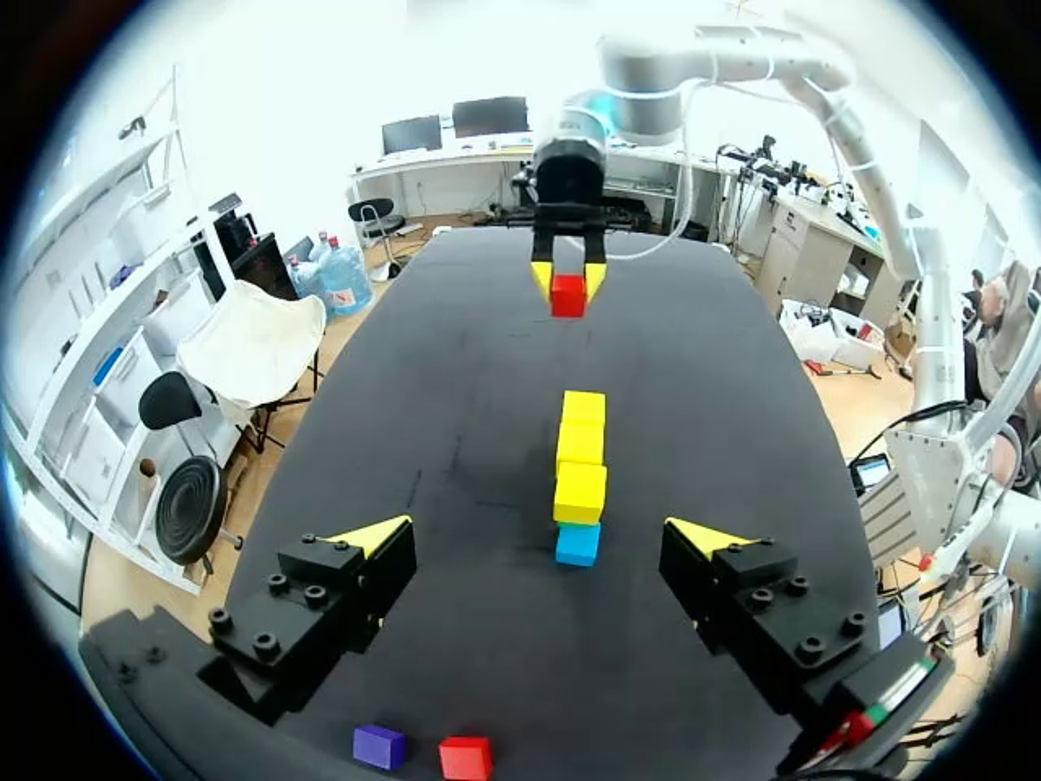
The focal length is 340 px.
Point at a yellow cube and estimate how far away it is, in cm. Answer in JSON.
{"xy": [579, 495], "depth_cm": 20.5}
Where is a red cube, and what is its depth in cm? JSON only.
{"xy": [570, 285], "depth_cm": 30.6}
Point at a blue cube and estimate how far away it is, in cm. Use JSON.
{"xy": [579, 541], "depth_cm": 23.9}
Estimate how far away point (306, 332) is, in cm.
108.7
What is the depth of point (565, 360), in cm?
41.5
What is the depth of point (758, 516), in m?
0.268
